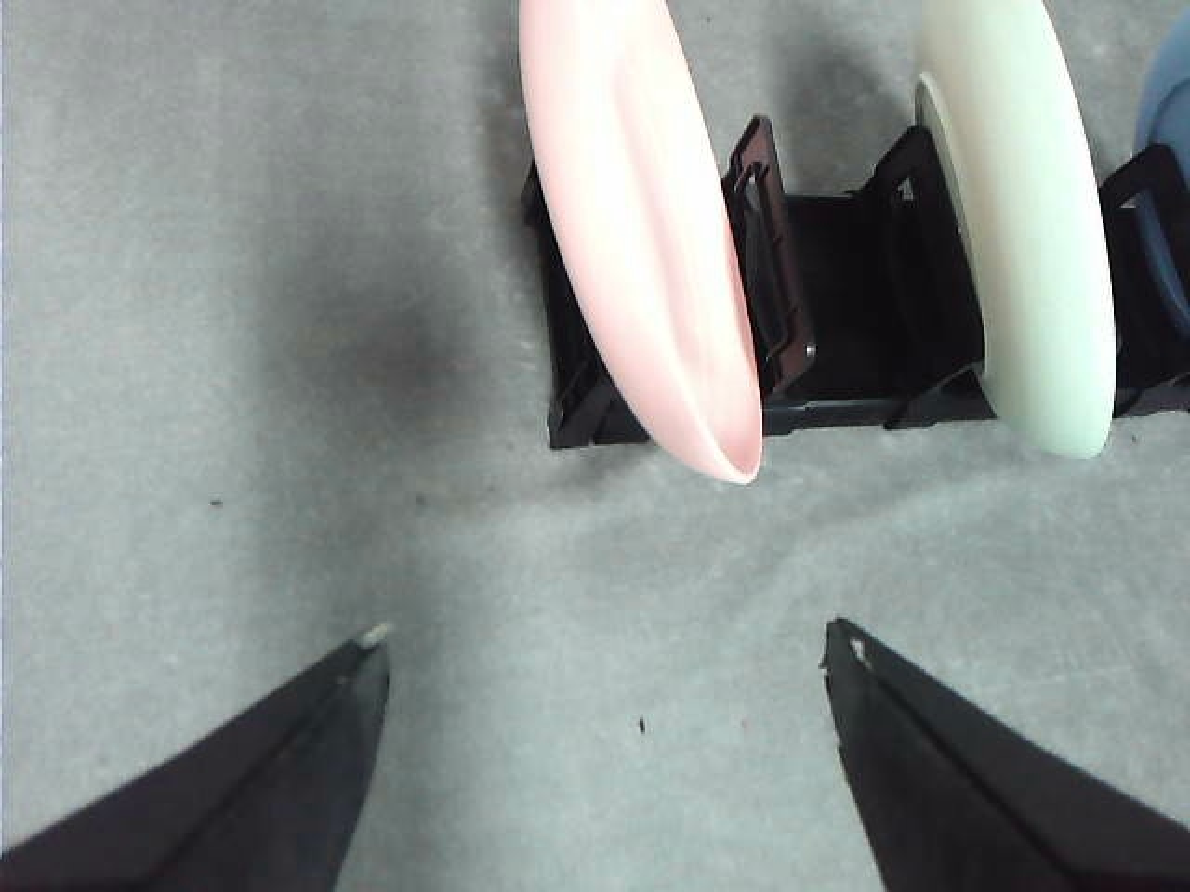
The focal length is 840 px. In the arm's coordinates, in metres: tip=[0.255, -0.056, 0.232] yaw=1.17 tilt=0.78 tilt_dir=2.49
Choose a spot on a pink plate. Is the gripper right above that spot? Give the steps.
Pink plate: at (646, 324)
Where the gripper would land: (477, 740)
Gap right in the image ≈ 0.025 m
Gap up in the image ≈ 0.095 m
Image right, in the arm's axes = (cos(yaw), sin(yaw)) = (cos(1.17), sin(1.17)) = (0.390, 0.921)
Image up, in the arm's axes = (-sin(yaw), cos(yaw)) = (-0.921, 0.390)
Move = gap right × image right + gap up × image up = 0.025 × (0.390, 0.921) + 0.095 × (-0.921, 0.390) = (-0.078, 0.060) m
New position = tip + move = (0.255, -0.056) + (-0.078, 0.060) = (0.177, 0.004) m
Distance to move = √((-0.078)² + 0.060²) = 0.098 m
Lined up (within 0.02 m)? 0.098 ≥ 0.02, so no
